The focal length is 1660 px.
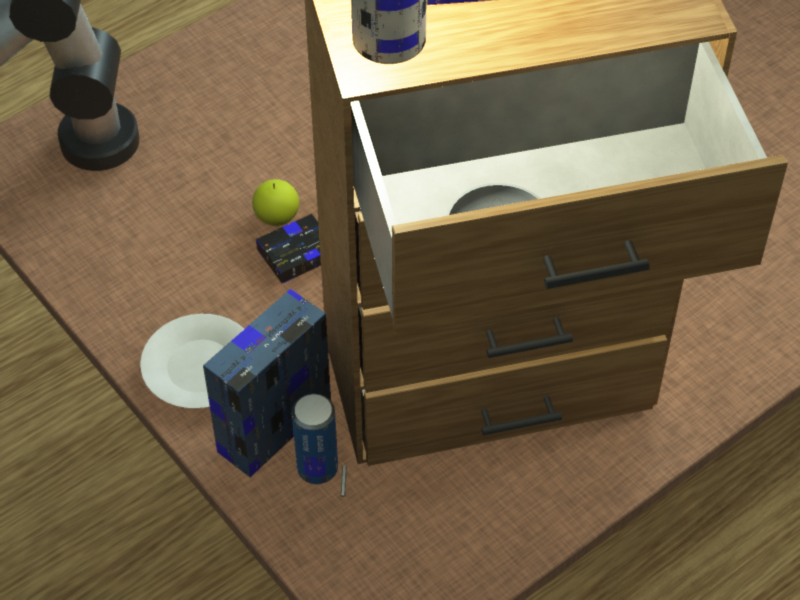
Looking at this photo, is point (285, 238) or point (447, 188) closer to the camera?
point (447, 188)

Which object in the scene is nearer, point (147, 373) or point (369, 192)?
point (369, 192)

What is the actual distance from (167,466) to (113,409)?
0.164m

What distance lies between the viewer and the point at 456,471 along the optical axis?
212.3 centimetres

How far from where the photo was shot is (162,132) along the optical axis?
2490 mm

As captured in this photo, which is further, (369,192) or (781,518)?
(781,518)

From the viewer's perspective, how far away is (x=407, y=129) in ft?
5.618

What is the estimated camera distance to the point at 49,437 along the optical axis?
9.779 ft

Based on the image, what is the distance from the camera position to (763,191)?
159.2cm

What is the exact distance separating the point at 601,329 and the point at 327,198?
37.3 cm

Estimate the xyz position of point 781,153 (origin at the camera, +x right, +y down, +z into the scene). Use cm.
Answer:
(56.7, -21.8, 246.2)

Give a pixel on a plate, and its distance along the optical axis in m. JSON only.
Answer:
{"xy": [185, 357], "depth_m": 2.229}

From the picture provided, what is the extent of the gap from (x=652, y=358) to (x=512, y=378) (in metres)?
0.184

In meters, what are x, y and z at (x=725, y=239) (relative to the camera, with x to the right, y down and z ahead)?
(0.322, -0.060, 1.638)

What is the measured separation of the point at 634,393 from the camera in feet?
6.989

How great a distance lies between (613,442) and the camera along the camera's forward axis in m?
2.150

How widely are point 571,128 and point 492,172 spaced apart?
0.098 m

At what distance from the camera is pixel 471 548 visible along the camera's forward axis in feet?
6.740
